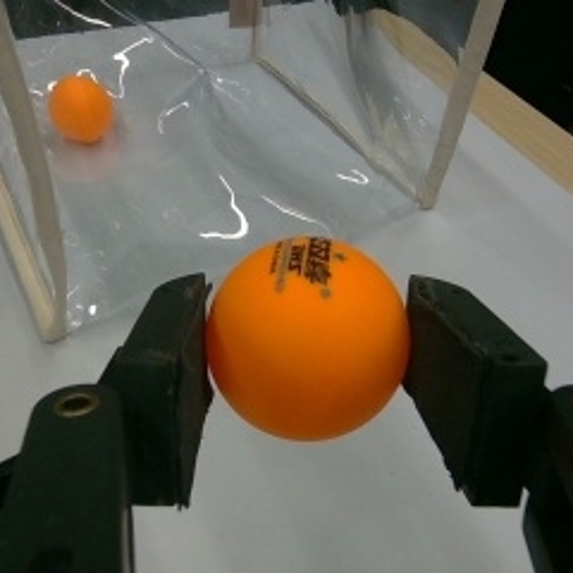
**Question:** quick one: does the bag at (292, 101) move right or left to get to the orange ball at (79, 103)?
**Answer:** left

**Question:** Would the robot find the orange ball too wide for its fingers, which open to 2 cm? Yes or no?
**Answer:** yes

